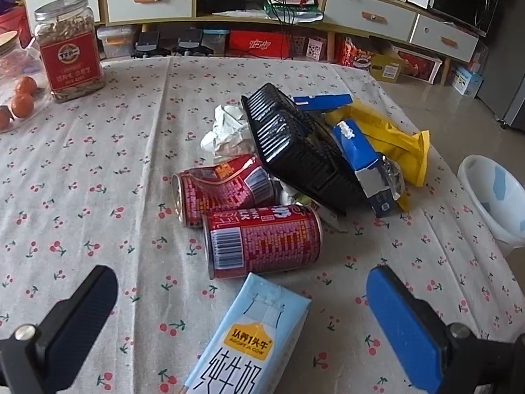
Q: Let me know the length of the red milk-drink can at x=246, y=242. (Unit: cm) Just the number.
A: 8.6
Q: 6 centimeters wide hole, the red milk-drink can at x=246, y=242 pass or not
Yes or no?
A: Yes
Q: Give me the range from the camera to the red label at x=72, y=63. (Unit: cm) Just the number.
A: 35.3
